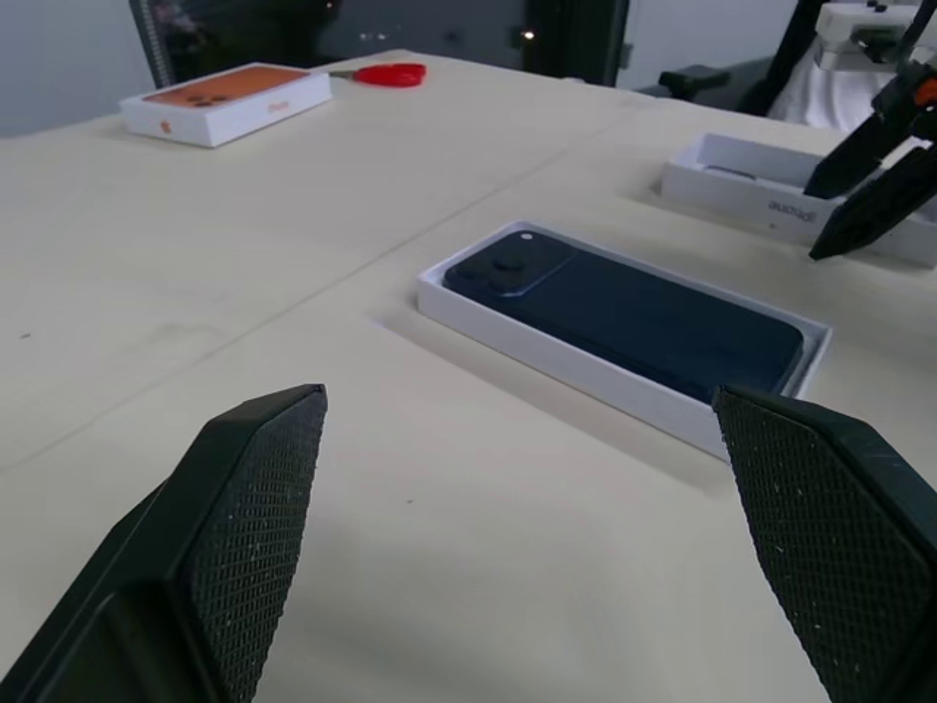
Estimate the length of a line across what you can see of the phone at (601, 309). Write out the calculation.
Physical size ~ 15.7 cm
Edges: (465, 259), (788, 378)
Apparent size = sqrt((788 - 465)**2 + (378 - 259)**2) = 344 px
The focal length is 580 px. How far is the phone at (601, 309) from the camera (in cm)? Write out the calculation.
Depth = focal length * physical size / apparent size = 580 * 15.7 / 344 = 26.5 cm
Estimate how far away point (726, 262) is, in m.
0.34
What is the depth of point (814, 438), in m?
0.07
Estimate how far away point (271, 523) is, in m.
0.08
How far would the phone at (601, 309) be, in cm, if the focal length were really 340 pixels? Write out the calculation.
Depth = focal length * physical size / apparent size = 340 * 15.7 / 344 = 15.5 cm
